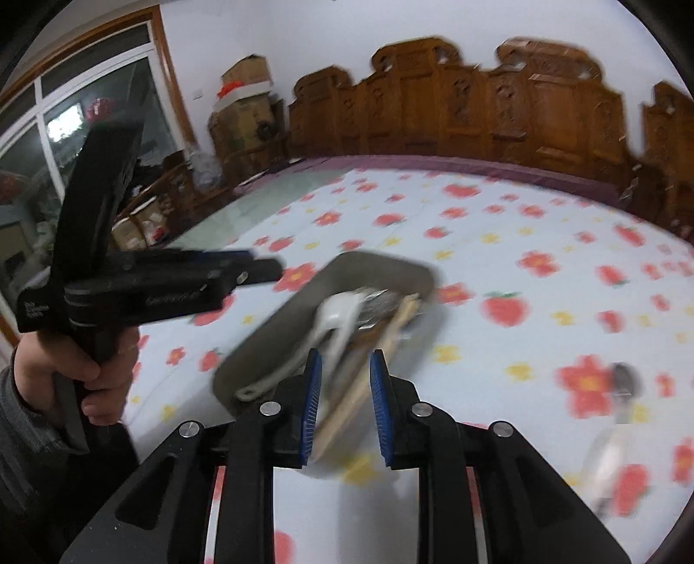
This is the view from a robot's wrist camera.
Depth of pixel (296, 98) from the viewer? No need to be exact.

It's roughly 1.54 m from the lens.

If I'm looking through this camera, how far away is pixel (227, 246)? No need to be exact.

Maybe 0.54 m.

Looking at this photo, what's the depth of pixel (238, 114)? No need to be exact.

Close to 1.48 m.

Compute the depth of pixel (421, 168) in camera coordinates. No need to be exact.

1.02 m, roughly.

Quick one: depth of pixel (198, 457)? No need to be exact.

Somewhere near 0.05 m.

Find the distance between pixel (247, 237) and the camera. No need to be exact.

I'd estimate 0.55 m.

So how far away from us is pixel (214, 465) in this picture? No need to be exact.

I'd say 0.06 m.

